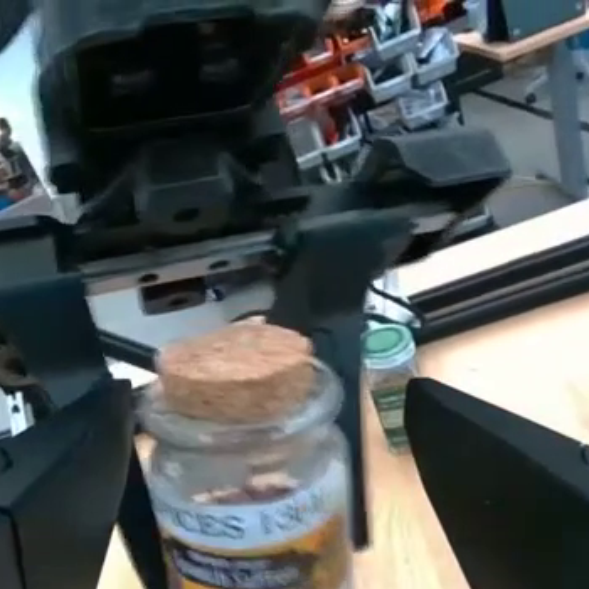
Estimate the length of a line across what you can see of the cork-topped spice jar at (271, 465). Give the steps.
True size ≈ 3.8 cm
Edge pixels: (148, 477), (347, 458)
Apparent size = √((347 - 148)² + (477 - 458)²) = 200 px
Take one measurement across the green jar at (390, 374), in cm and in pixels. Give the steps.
True size ≈ 10.5 cm
Edge pixels: (387, 325), (395, 446)
Apparent size = √((395 - 387)² + (446 - 325)²) = 121 px
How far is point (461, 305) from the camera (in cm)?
57.6
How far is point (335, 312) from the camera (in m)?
0.14
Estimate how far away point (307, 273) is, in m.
0.13
